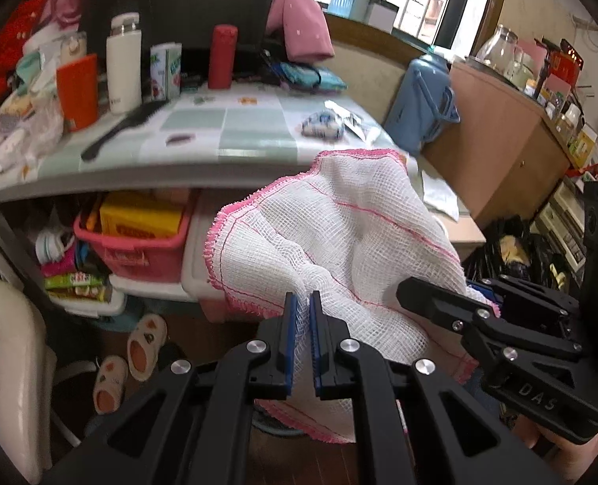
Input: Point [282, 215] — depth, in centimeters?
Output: 15.8
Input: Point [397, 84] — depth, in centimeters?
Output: 66.7
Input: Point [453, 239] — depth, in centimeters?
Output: 50.9
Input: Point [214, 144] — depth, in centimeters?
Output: 27.4
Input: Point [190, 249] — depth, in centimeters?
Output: 40.8
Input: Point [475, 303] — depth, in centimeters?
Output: 9.2
